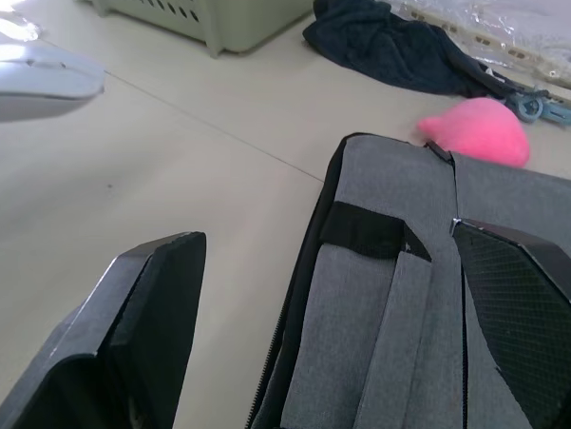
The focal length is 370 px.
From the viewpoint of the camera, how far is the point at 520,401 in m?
0.073

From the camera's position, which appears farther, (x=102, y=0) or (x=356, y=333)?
(x=102, y=0)

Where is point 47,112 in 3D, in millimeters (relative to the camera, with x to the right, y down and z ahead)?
(-128, -55, 199)

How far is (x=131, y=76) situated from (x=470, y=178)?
377 mm

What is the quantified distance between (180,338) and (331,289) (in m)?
0.132

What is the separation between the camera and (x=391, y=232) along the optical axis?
0.231m

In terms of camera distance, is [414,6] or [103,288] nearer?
[103,288]

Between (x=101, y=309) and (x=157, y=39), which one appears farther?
(x=157, y=39)

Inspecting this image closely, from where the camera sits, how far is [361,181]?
0.266m

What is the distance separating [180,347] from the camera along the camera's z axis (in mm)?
78

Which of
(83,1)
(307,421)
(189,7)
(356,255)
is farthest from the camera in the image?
(83,1)

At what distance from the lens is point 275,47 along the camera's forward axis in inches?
20.22

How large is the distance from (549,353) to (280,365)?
5.23 inches

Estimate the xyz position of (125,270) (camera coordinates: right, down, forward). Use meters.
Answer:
(-0.029, 0.010, 0.069)

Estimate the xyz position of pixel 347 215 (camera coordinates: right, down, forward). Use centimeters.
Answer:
(3.9, 0.1, 24.0)

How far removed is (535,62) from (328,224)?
0.399m

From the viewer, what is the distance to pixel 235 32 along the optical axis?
1.498ft

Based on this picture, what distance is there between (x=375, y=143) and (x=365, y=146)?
10 millimetres

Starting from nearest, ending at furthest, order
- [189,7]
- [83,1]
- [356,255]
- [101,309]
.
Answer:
1. [101,309]
2. [356,255]
3. [189,7]
4. [83,1]

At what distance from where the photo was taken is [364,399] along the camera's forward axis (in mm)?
163

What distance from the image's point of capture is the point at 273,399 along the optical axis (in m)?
0.170

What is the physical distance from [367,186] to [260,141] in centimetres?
14.6

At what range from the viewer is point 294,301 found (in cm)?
20.2
